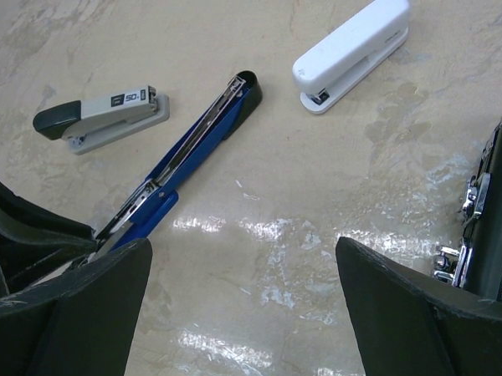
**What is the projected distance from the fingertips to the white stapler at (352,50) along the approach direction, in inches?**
Roughly 7in.

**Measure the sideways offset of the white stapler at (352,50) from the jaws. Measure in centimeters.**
Should be 8cm to the right.

